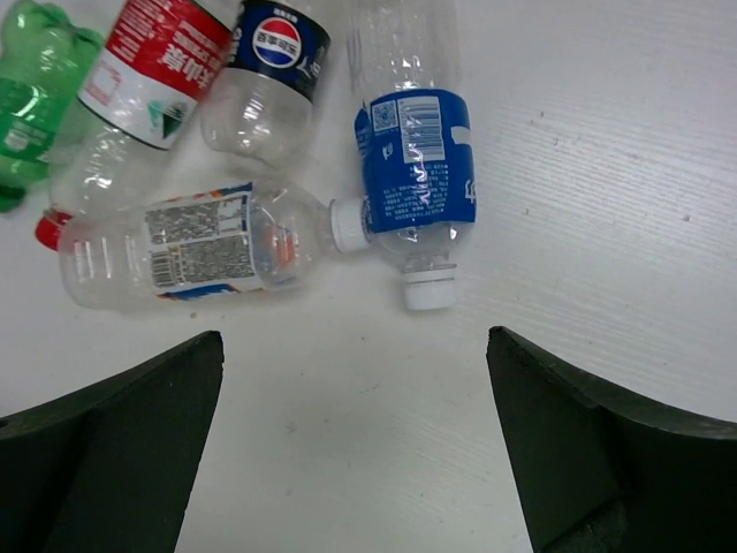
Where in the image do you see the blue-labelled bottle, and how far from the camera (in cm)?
(417, 173), 22.7 cm

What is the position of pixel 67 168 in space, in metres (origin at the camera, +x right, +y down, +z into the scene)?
(-0.205, -0.075, 0.303)

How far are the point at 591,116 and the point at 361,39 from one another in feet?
0.459

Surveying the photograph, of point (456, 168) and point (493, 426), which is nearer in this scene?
point (456, 168)

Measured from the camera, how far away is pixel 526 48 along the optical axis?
0.890ft

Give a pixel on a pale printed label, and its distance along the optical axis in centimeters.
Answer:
(196, 248), 25.5 centimeters

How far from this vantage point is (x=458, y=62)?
0.272 metres

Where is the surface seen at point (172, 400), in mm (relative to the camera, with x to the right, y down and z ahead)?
(-48, 29, 110)

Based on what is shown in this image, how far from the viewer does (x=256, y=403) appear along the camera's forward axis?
1.049ft

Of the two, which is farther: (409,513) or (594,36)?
(409,513)

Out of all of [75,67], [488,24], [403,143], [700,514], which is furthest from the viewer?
[75,67]

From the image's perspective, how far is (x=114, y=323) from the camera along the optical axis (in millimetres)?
347

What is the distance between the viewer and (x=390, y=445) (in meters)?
0.297

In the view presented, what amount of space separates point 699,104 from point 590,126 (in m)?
0.057

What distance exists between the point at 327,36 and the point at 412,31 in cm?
5.6

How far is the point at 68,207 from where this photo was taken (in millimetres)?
307

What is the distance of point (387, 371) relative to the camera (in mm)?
297

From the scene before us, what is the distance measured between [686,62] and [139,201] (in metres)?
0.361

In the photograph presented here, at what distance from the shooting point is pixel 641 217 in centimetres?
25.9
